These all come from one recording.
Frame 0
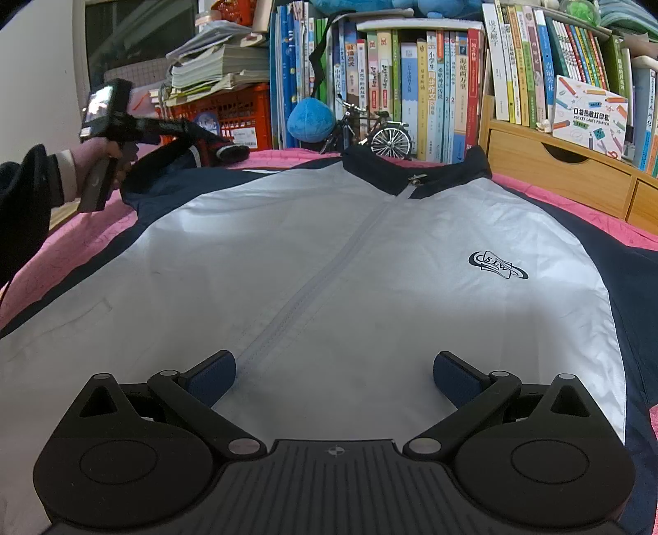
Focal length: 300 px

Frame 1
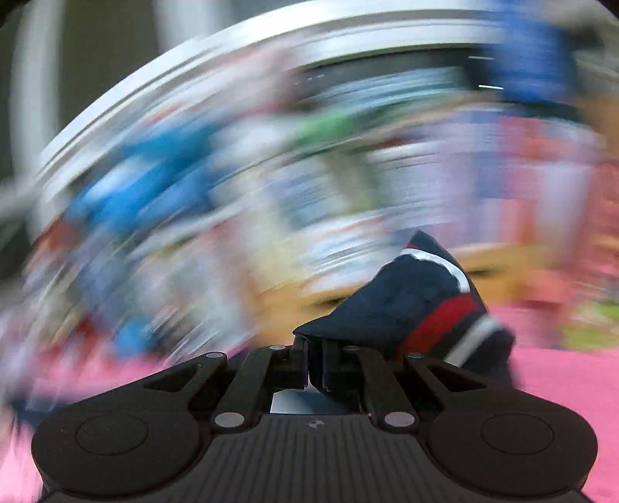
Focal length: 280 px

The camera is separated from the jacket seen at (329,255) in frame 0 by 21.9 cm.
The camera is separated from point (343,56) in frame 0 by 41.0 cm.
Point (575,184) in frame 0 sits 31.4 cm from the camera.
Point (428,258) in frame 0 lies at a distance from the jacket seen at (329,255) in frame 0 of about 6.9 cm.
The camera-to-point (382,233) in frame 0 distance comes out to 24.0 cm.
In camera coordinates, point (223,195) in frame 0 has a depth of 31.5 cm.
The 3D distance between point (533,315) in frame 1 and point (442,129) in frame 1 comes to 29.5 cm.
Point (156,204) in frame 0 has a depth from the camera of 31.3 cm.
